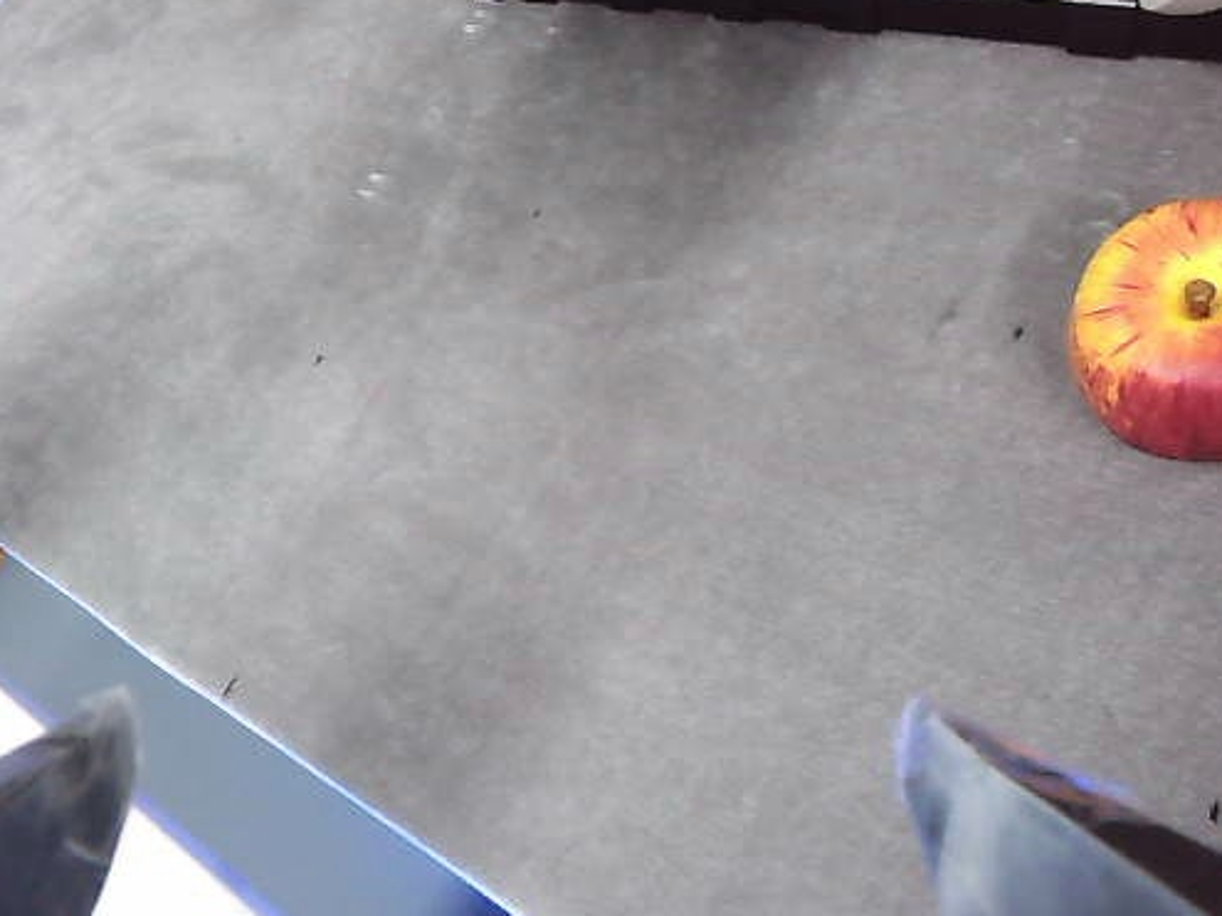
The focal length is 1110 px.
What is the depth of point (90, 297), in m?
0.62
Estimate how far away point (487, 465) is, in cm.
45.6
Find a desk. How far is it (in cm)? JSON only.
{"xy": [532, 401], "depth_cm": 46.1}
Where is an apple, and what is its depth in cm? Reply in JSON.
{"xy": [1191, 332], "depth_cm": 29.8}
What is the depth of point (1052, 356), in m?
0.38
